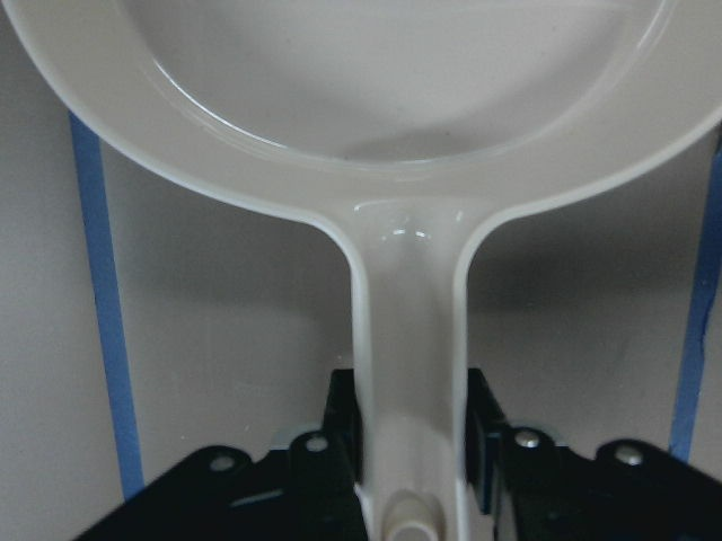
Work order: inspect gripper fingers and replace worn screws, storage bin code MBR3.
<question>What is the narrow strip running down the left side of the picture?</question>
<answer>Blue tape</answer>
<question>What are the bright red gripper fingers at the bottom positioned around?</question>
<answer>The fingers are black, not red; they're around a pale handle.</answer>
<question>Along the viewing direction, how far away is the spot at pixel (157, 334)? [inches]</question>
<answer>about 8.3in</answer>
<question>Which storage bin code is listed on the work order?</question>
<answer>The storage bin code is MBR3.</answer>
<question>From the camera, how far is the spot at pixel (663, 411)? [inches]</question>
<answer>about 8.8in</answer>
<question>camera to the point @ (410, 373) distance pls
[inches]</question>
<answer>about 5.6in</answer>
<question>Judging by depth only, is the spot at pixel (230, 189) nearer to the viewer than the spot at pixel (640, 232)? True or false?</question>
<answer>true</answer>
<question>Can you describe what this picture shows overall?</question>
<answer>A glossy, pale spoon-shaped object with a wide round dish fills much of the view, its handle between the black fingers of a gripper. Behind it is a plain greyish surface with a strip of blue tape on each side.</answer>
